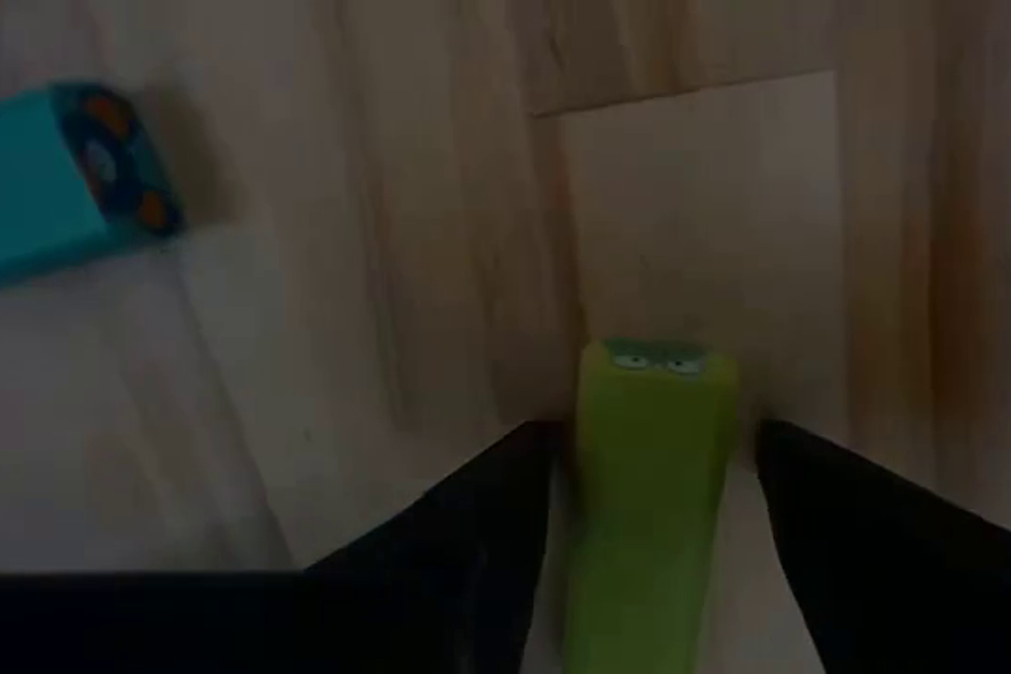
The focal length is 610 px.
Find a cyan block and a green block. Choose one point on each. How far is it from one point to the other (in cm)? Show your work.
Cyan block: pixel (72, 178), depth: about 8.5 cm
Green block: pixel (646, 467), depth: about 9.2 cm
Offset in the image plane: about 9.2 cm
Depth offset = 9.2 - 8.5 = 0.7 cm
Straight-line distance = sqrt(offset in the image plane^2 + depth offset^2) = sqrt(9.2^2 + 0.7^2) = 9.2 cm
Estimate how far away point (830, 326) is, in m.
0.094
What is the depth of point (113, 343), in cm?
10.6
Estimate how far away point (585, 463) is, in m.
0.094
